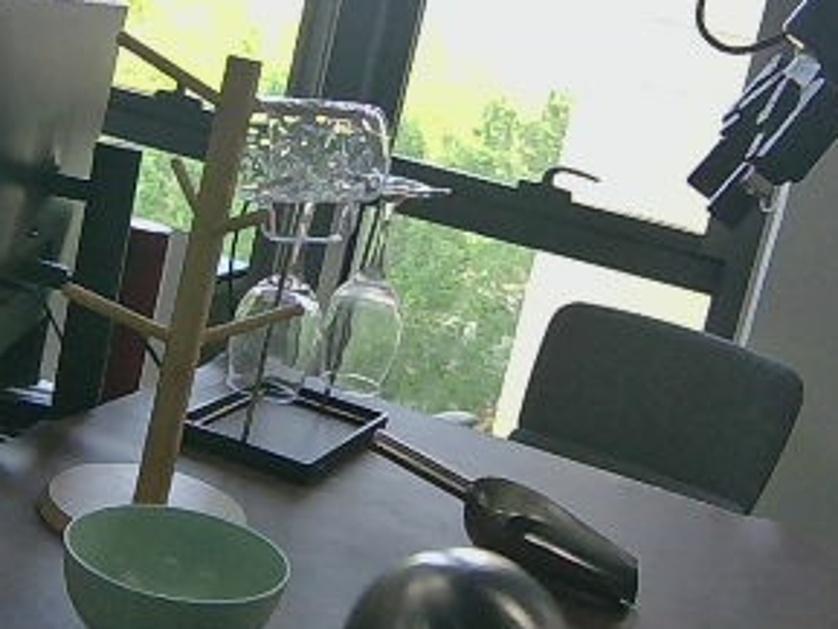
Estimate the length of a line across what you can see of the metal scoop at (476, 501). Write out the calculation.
True size ≈ 23.3 cm
Edges: (374, 448), (636, 585)
Apparent size = sqrt((636 - 374)^2 + (585 - 448)^2) = 296 px
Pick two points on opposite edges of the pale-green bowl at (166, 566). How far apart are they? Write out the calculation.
True size ≈ 12.8 cm
Edges: (68, 585), (282, 585)
Apparent size = 282 - 68 = 214 px
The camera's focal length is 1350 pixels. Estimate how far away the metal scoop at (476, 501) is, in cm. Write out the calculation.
Distance = focal length * true size / apparent size = 1350 * 23.3 / 296 = 106.3 cm
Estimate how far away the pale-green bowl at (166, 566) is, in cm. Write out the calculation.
Distance = focal length * true size / apparent size = 1350 * 12.8 / 214 = 80.7 cm
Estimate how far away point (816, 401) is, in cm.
230.9
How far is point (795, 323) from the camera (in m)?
2.311
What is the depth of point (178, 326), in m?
0.939
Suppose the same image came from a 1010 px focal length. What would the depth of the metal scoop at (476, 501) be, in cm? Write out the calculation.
Distance = focal length * true size / apparent size = 1010 * 23.3 / 296 = 79.5 cm
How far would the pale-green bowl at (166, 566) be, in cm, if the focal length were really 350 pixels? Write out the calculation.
Distance = focal length * true size / apparent size = 350 * 12.8 / 214 = 20.9 cm
